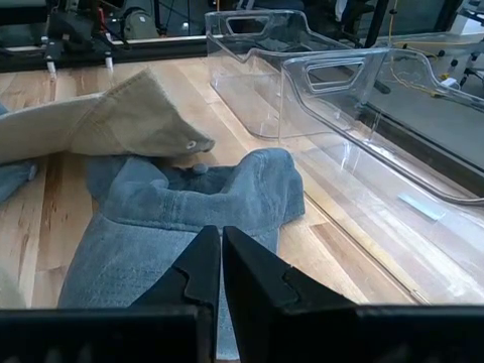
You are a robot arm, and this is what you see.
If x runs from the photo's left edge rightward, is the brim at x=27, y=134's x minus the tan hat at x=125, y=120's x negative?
Yes
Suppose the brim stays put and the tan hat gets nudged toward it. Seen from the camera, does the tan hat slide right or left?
Left
